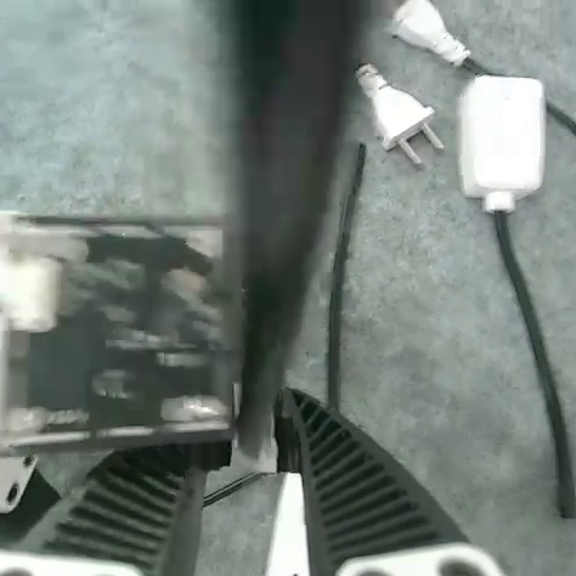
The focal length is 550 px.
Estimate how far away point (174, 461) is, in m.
0.098
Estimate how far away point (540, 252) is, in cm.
23.5
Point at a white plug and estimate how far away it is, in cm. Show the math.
Position in the image: (501, 108)
Edge pixels: (501, 77), (501, 210)
Size in the image = 210 − 77 = 133 px
Actual size ≈ 5.5 cm
Distance = focal length × actual size ÷ size in the image = 550 × 5.5 ÷ 133 = 22.7 cm
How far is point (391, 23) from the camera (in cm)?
25.4
